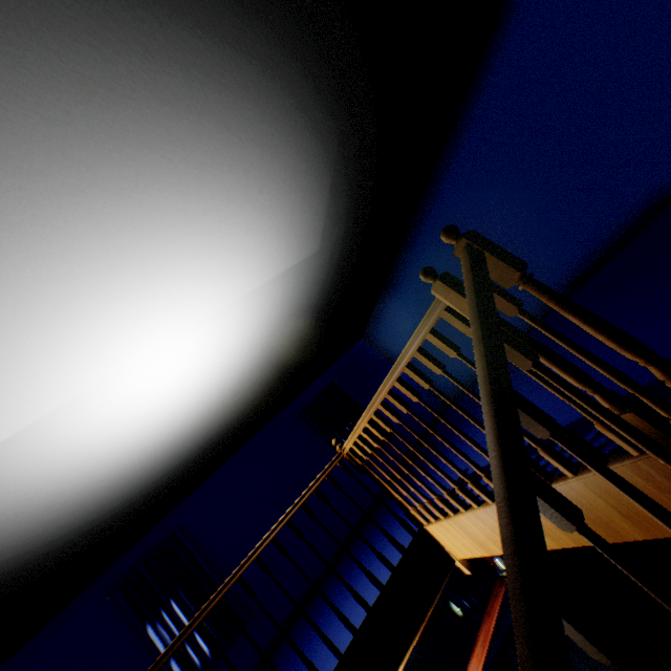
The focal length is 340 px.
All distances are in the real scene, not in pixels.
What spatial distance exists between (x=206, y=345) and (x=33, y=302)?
6.51ft

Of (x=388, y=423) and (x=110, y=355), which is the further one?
(x=110, y=355)

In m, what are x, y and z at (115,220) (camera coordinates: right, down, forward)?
(-1.53, -0.80, 2.34)

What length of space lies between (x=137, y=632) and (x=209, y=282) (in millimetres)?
6718

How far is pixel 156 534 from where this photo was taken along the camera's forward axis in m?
6.84

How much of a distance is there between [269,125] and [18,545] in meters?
5.24

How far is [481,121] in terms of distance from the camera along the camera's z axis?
5336 millimetres

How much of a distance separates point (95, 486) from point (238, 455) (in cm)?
391

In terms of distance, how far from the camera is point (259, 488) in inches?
302

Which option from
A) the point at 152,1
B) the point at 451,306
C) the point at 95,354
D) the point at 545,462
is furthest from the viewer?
the point at 95,354

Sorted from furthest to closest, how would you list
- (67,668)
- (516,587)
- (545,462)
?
1. (67,668)
2. (545,462)
3. (516,587)

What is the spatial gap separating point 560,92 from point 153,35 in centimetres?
516

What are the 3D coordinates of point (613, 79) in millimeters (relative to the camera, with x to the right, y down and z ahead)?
(3468, -3194, 4180)

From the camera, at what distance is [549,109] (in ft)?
15.5

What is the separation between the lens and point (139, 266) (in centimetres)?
272

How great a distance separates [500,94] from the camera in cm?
500

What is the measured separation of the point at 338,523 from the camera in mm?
7539

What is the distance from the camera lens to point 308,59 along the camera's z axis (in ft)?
8.88

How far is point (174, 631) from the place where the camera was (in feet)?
19.2

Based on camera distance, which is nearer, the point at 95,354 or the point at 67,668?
the point at 95,354

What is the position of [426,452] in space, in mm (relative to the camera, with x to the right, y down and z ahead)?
(1873, 2415, 6930)

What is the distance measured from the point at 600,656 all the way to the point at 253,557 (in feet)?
9.29

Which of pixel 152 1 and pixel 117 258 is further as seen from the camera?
pixel 117 258
